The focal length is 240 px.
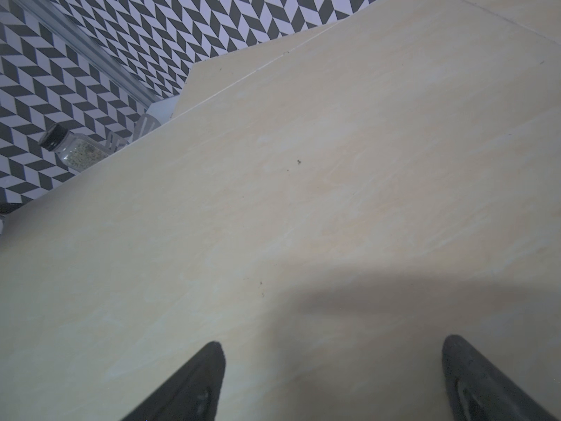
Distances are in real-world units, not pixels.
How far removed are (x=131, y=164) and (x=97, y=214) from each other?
0.210 ft

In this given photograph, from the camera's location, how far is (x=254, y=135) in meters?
0.223

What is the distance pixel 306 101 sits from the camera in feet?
0.697

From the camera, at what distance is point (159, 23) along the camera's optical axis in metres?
0.442

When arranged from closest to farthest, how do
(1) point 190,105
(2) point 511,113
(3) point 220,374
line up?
(3) point 220,374 < (2) point 511,113 < (1) point 190,105

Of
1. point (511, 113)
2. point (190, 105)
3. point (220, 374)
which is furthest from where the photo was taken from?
point (190, 105)

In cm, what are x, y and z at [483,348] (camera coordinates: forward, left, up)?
(8.5, -8.1, -5.2)

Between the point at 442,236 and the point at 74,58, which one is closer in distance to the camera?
the point at 442,236

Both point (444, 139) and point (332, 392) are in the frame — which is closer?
point (332, 392)

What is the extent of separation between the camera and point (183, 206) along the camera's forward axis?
0.705 feet

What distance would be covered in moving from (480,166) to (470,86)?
62 mm

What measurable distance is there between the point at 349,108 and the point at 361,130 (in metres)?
0.028

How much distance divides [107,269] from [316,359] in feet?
0.650

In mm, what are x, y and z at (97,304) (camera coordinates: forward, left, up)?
(202, 142, -69)

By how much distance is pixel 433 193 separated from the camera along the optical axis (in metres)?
0.119

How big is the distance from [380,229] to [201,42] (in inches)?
18.27

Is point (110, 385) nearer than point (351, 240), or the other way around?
point (351, 240)

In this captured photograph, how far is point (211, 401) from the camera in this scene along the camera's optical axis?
8.7 cm

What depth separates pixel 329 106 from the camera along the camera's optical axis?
7.67 inches

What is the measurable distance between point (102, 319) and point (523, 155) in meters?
0.287

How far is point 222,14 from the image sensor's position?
37.5 centimetres

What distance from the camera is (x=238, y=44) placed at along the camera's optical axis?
1.316 feet

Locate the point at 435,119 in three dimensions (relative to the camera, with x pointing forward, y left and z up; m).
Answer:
(0.141, -0.100, 0.054)
